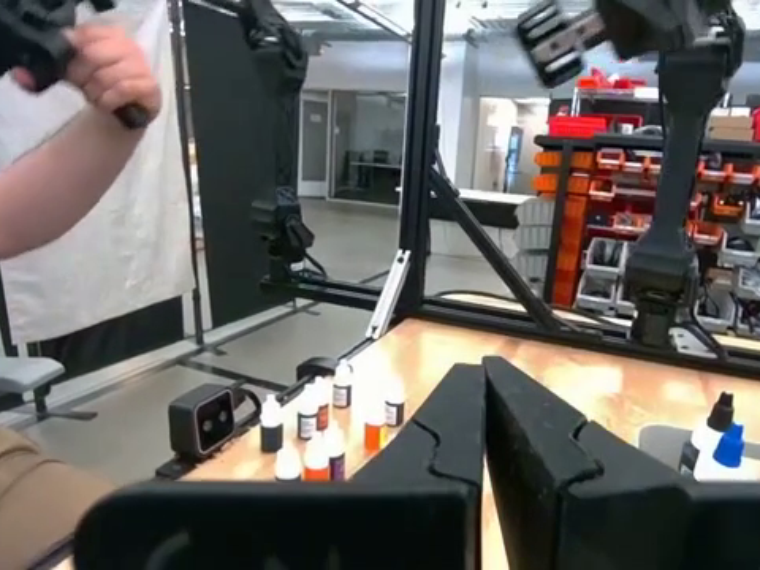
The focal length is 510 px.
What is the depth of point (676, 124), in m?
0.638
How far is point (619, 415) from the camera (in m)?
0.546
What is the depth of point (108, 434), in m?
1.845
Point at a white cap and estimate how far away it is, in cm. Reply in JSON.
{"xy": [287, 459], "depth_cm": 36.8}
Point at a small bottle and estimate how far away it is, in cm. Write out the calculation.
Pixel: (273, 425)
Opposite edges: (271, 395), (271, 452)
Apparent span = 452 - 395 = 57 px
Physical span ~ 4.9 cm
Depth = focal length * physical span / apparent span = 510 * 4.9 / 57 = 43.8 cm
